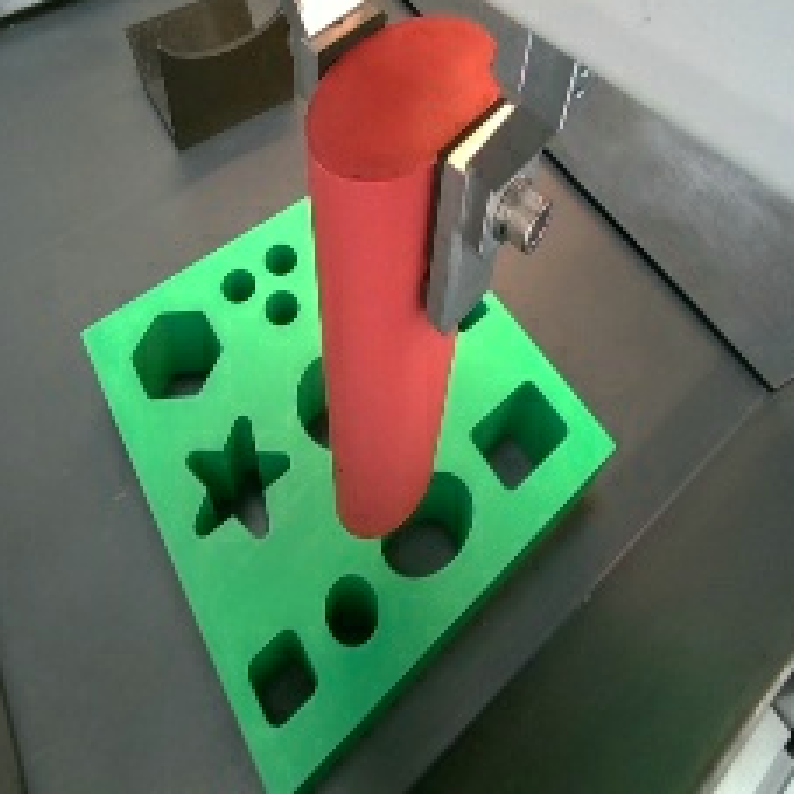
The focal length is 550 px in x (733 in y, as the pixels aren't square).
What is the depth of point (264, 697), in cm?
29.0
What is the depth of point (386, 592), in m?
0.272
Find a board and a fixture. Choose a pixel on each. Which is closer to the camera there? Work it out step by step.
Board: pixel (169, 348), depth ≈ 36.0 cm
Fixture: pixel (211, 68), depth ≈ 45.8 cm
Depths: 36.0 < 45.8
Closer to the camera: board
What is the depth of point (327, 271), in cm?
14.4
